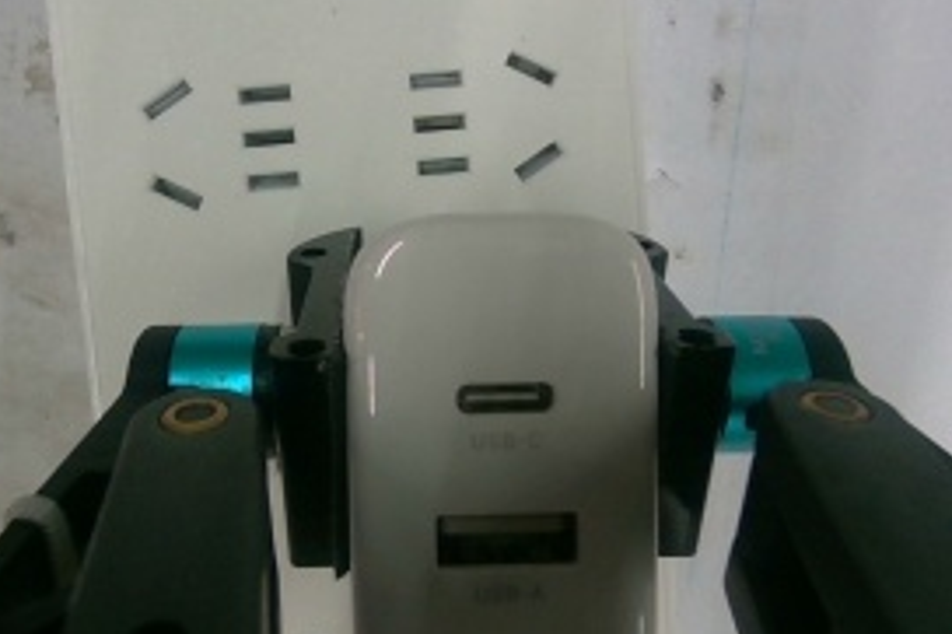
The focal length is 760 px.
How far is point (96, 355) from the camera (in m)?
0.113
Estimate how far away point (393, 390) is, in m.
0.086
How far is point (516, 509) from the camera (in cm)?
8.6
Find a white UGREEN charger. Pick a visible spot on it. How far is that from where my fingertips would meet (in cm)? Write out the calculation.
Where the fingertips would meet: at (468, 379), depth: about 11.2 cm
White UGREEN charger: at (498, 327), depth: about 8.6 cm
Forward = object depth - fingertip depth = 8.6 - 11.2 = -2.6 cm
Right of the fingertips: about 0.1 cm
Down from the fingertips: about -0.7 cm
Distance = sqrt(forward^2 + right^2 + down^2) = sqrt((-2.6)^2 + 0.1^2 + (-0.7)^2) = 2.7 cm
